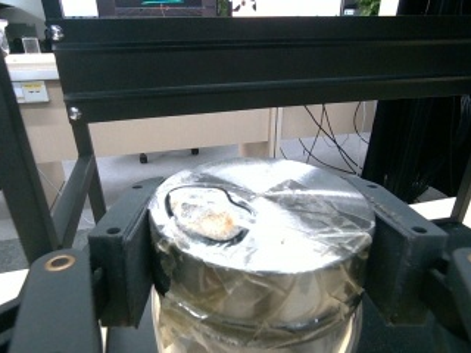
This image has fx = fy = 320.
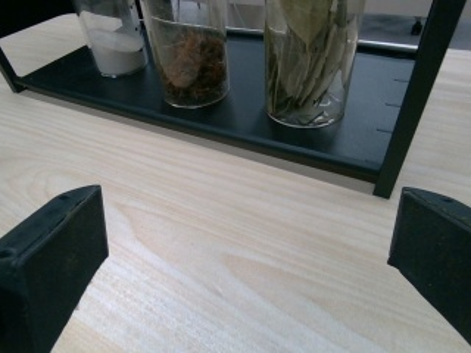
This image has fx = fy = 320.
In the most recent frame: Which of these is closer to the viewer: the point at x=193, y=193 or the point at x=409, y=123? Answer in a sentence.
The point at x=193, y=193 and the point at x=409, y=123 differ in depth, and the closer of them is the point at x=409, y=123.
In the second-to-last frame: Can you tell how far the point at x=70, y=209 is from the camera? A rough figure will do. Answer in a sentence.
The z-distance from the camera to the point at x=70, y=209 is 6 in.
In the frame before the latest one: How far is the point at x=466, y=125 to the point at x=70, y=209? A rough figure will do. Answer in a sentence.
A string stretched from the point at x=466, y=125 to the point at x=70, y=209 would measure 55 in.
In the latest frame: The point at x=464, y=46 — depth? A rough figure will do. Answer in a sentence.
Looking through the camera, the point at x=464, y=46 is about 72 in away.
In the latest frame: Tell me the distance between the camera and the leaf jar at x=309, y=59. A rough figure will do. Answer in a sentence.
Along the camera's viewing axis, the leaf jar at x=309, y=59 is 8 in out.
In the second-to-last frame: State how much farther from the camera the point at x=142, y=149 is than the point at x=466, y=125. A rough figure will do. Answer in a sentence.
The depth gap between the point at x=466, y=125 and the farther point at x=142, y=149 is 11 in.
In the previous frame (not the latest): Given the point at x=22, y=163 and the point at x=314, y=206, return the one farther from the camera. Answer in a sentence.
Checking the point at x=22, y=163 against the point at x=314, y=206, the farther from the camera turns out to be the point at x=22, y=163.
